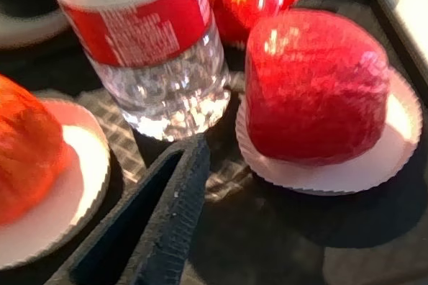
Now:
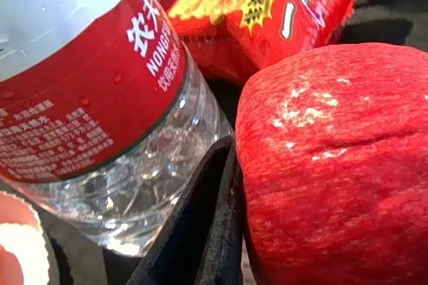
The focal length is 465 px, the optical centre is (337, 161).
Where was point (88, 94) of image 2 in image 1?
[175, 16]
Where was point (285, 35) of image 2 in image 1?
[259, 7]
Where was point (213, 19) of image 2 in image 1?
out of view
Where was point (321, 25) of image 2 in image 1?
[281, 3]
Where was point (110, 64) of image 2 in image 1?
[186, 1]
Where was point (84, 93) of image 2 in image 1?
[173, 15]
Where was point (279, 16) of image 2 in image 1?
out of view
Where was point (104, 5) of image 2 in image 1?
out of view
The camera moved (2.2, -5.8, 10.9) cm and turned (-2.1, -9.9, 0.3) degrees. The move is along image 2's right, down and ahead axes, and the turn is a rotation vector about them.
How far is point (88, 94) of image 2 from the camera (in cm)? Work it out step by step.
In image 1: (175, 16)
Lens distortion: small
With the camera's turn undone = (175, 16) rotated by (2.1, 9.9, -0.3) degrees = (259, 4)
Shift in x = 259 − 88 = 171 px
Pixels from centre = 259 − 337 = -78 px
Depth = (focal length × move right − pixels from centre × move ahead) / shift = (465 × 2.2 − (-78) × 10.9) / 171 = (1023 − (-850.2)) / 171 = 1873.2 / 171 = 11.0 cm
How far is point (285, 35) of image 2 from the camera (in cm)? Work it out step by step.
In image 1: (259, 7)
Lens distortion: small
With the camera's turn undone = (259, 7) rotated by (2.1, 9.9, -0.3) degrees = (339, -10)
Shift in x = 339 − 285 = 54 px
Pixels from centre = 339 − 337 = 2 px
Depth = (focal length × move right − pixels from centre × move ahead) / shift = (465 × 2.2 − 2 × 10.9) / 54 = (1023 − 21.8) / 54 = 1001.2 / 54 = 18.5 cm
